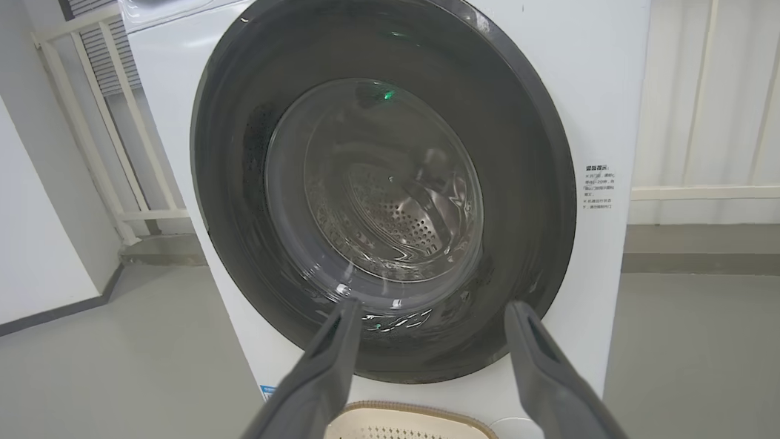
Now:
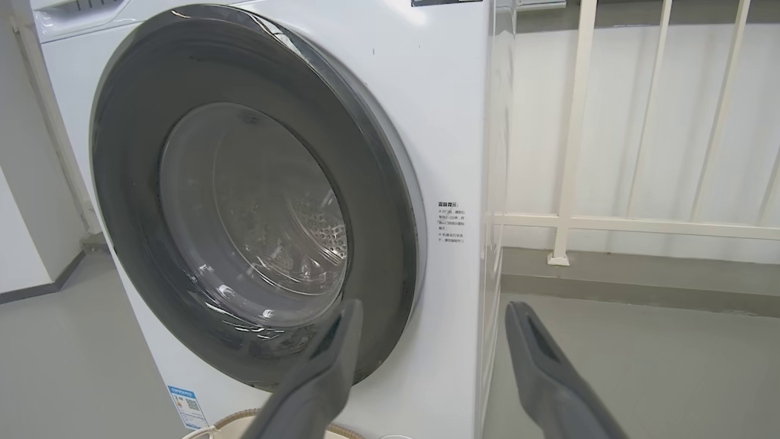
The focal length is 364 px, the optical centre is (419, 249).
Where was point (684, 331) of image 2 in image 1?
[754, 296]
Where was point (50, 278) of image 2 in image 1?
[97, 291]
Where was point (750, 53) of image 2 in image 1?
out of view
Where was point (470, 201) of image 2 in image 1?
[622, 162]
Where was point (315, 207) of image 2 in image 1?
[432, 185]
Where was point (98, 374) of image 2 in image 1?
[169, 381]
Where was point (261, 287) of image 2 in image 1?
[364, 275]
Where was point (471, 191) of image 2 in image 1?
[624, 152]
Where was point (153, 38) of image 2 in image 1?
[275, 13]
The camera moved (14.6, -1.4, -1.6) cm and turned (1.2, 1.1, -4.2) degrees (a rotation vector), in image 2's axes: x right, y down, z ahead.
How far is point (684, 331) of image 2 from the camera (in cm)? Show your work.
In image 1: (754, 296)
Lens distortion: too large to triangulate
Depth ≈ 98.3 cm
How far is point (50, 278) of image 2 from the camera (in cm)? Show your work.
In image 1: (97, 291)
Lens distortion: too large to triangulate
Depth ≈ 132.5 cm
